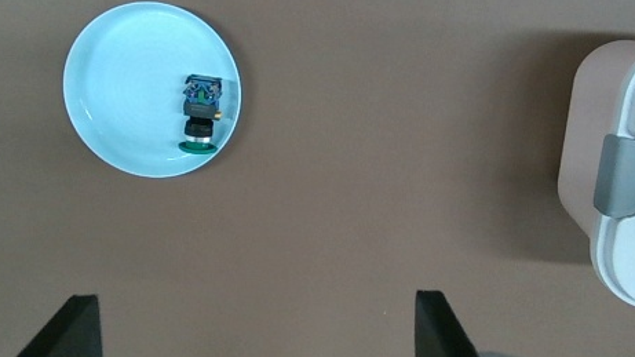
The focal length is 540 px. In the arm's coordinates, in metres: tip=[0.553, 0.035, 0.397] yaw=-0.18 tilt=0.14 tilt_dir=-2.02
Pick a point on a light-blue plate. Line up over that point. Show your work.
Light-blue plate: at (130, 65)
Where the gripper would land: (299, 72)
Gap right in the picture ≈ -0.178 m
Gap up in the picture ≈ 0.010 m
Picture right, in the arm's axes = (cos(yaw), sin(yaw)) = (cos(-0.18), sin(-0.18)) = (0.984, -0.179)
Picture up, in the arm's axes = (-sin(yaw), cos(yaw)) = (0.179, 0.984)
Move = gap right · picture right + gap up · picture up = -0.178 · (0.984, -0.179) + 0.010 · (0.179, 0.984) = (-0.173, 0.042) m
New position = tip + move = (0.553, 0.035) + (-0.173, 0.042) = (0.380, 0.077) m
Distance to move = √((-0.173)² + 0.042²) = 0.178 m
Lined up before moving (within 0.02 m)? 0.178 ≥ 0.02, so no
